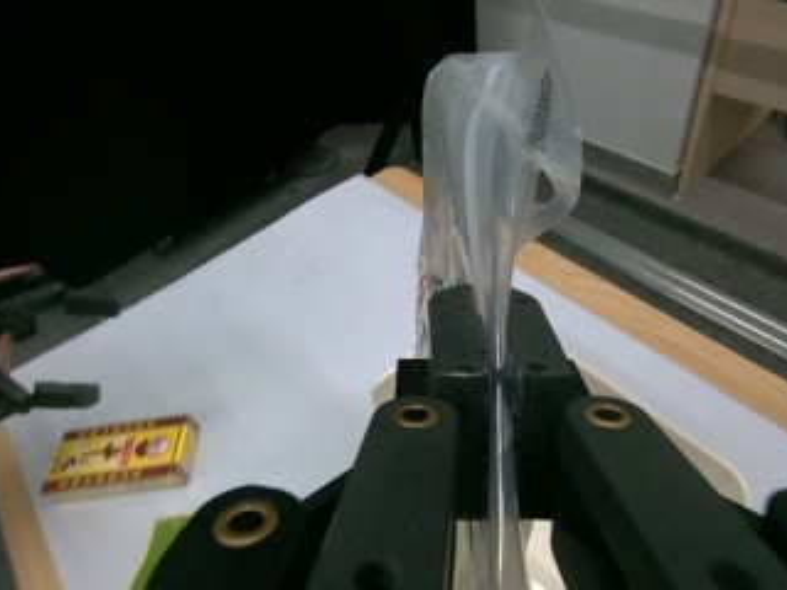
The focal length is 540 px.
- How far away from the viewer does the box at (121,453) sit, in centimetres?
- It's roughly 46.8 cm from the lens.
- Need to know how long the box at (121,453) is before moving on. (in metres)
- About 0.126 m.
